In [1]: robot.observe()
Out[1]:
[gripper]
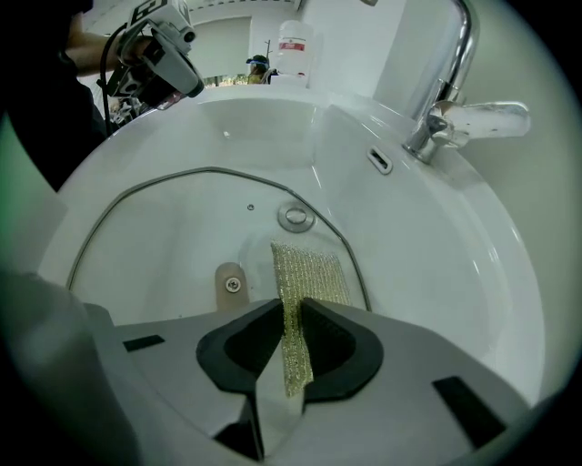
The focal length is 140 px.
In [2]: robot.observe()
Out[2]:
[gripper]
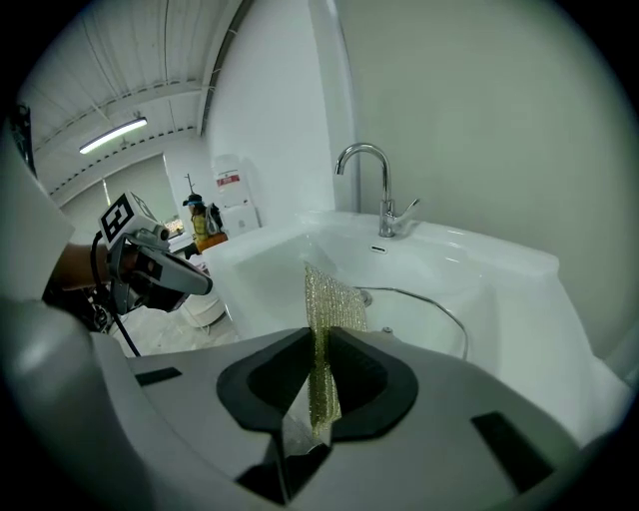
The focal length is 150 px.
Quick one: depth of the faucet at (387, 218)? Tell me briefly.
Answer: The depth is 39.9 cm.
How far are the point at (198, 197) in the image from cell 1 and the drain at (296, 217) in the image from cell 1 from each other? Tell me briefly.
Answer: They're about 19.1 cm apart.
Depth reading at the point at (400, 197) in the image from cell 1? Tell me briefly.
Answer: 12.8 cm.
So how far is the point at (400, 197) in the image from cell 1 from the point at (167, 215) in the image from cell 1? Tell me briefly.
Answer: Straight line: 35.5 cm.
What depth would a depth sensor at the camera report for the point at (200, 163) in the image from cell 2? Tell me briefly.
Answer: Its depth is about 258.1 cm.
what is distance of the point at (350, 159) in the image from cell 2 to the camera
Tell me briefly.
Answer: I'd estimate 61.0 cm.
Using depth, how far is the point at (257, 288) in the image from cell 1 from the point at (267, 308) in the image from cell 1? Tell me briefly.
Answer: Looks like 8.1 cm.
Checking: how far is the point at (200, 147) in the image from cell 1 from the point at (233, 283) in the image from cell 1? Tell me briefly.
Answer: Best guess: 32.3 cm.
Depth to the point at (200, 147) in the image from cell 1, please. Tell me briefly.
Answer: Approximately 26.4 cm.
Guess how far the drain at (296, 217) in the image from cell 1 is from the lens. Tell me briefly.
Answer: It's about 23.6 cm away.
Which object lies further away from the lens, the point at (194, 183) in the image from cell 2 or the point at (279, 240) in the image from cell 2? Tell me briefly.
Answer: The point at (194, 183) in the image from cell 2 is farther.
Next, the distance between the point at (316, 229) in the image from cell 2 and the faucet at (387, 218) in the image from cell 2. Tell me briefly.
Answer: I get 29.9 cm.
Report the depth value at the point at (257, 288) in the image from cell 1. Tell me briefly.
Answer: 16.6 cm or so.
